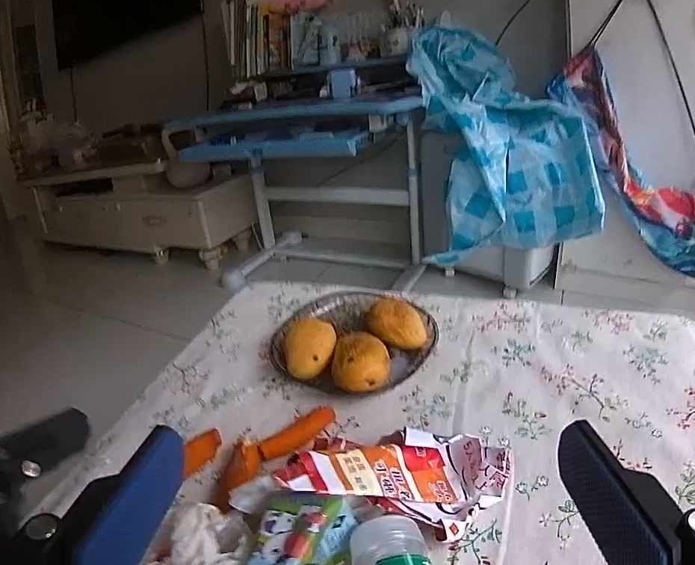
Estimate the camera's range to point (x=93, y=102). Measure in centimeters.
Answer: The camera is 211cm from point (x=93, y=102).
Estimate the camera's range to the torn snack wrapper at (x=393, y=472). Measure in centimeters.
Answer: The camera is 25cm from the torn snack wrapper at (x=393, y=472).
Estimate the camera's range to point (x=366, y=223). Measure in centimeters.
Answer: The camera is 166cm from point (x=366, y=223).
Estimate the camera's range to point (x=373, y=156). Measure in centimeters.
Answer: The camera is 152cm from point (x=373, y=156).
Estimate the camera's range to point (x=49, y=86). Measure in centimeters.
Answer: The camera is 225cm from point (x=49, y=86).
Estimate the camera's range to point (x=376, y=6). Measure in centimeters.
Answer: The camera is 133cm from point (x=376, y=6).
